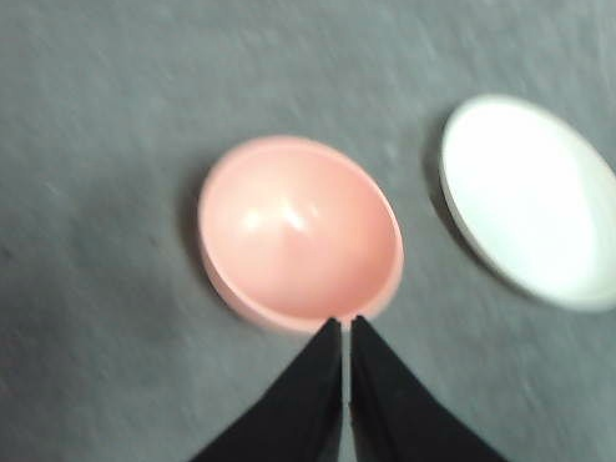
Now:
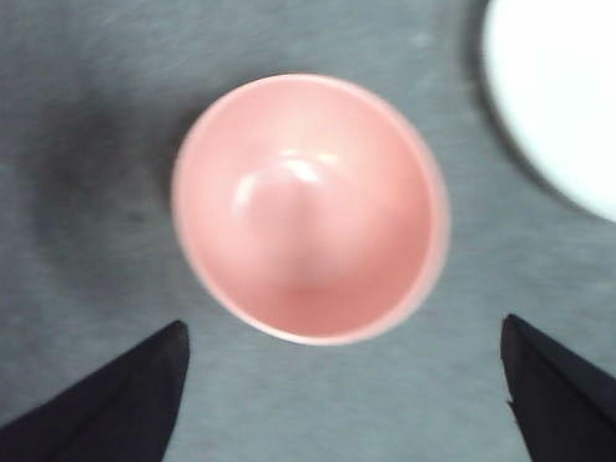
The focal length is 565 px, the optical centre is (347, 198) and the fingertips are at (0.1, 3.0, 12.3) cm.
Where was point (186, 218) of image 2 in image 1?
[207, 230]
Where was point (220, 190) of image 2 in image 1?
[232, 219]
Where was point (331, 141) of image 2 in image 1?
[319, 199]
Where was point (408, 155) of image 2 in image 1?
[378, 211]
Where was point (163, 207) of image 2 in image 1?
[178, 238]
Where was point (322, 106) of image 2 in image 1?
[317, 170]
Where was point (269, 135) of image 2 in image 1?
[273, 188]
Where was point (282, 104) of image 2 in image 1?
[287, 164]
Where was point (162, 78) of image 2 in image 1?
[194, 146]
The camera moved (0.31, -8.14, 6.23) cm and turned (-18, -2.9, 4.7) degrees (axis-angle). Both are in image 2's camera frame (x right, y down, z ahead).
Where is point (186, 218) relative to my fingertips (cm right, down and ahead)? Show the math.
In image 1: (207, 230)
Lens distortion: small
With the camera's turn undone = (207, 230) rotated by (18, 2.9, -4.7) degrees = (229, 61)
Shift in y = 61 − 218 = -157 px
Pixels from centre = 61 − 198 = -137 px
Depth = (focal length × move down − pixels from centre × move ahead) / shift = (565 × (-8.14) − (-137) × 6.23) / (-157) = (-4599.1 − (-853.51)) / (-157) = -3745.59 / (-157) = 23.9 cm
Right of the camera = (x − centre x) × depth / focal length = (186 − 347) × 23.9 / 565 = -6.8 cm
Down from the camera = (y − centre y) × depth / focal length = (218 − 198) × 23.9 / 565 = 0.8 cm
From the fingertips = (right, down, depth) − fingertips = (-6.8, 0.8, 23.9) − (0.1, 3.0, 12.3) = (-6.9, -2.2, 11.6) cm
Between the fingers? no
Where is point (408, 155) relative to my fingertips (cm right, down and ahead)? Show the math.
In image 1: (378, 211)
Lens distortion: small
With the camera's turn undone = (378, 211) rotated by (18, 2.9, -4.7) degrees = (402, 25)
Shift in y = 25 − 155 = -130 px
Pixels from centre = 25 − 198 = -173 px
Depth = (focal length × move down − pixels from centre × move ahead) / shift = (565 × (-8.14) − (-173) × 6.23) / (-130) = (-4599.1 − (-1077.79)) / (-130) = -3521.31 / (-130) = 27.1 cm
Right of the camera = (x − centre x) × depth / focal length = (408 − 347) × 27.1 / 565 = 2.9 cm
Down from the camera = (y − centre y) × depth / focal length = (155 − 198) × 27.1 / 565 = -2.1 cm
From the fingertips = (right, down, depth) − fingertips = (2.9, -2.1, 27.1) − (0.1, 3.0, 12.3) = (2.8, -5.1, 14.8) cm
Between the fingers? no
